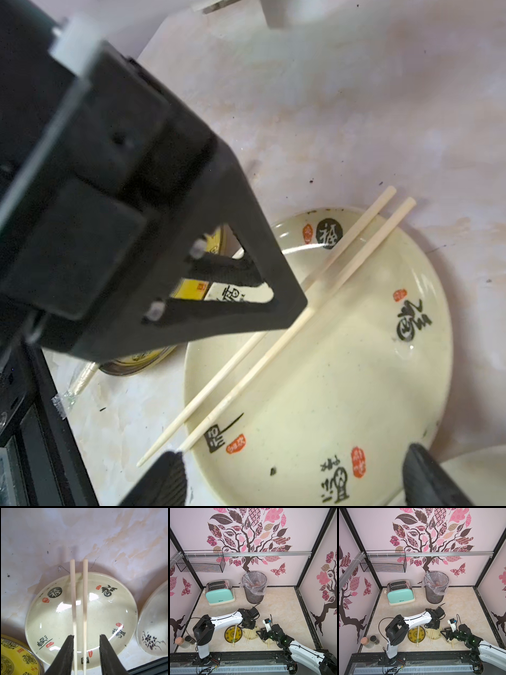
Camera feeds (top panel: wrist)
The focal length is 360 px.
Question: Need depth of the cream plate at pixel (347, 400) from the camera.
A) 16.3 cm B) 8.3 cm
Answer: A

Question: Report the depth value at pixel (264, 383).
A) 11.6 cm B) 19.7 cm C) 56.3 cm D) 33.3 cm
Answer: B

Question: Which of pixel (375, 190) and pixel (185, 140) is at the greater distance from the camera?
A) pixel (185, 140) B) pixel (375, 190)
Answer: B

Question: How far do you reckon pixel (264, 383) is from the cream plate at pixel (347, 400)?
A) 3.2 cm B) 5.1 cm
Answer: B

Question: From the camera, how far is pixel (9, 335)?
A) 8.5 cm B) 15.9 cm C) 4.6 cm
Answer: A

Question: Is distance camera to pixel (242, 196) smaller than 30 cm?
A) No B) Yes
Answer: B

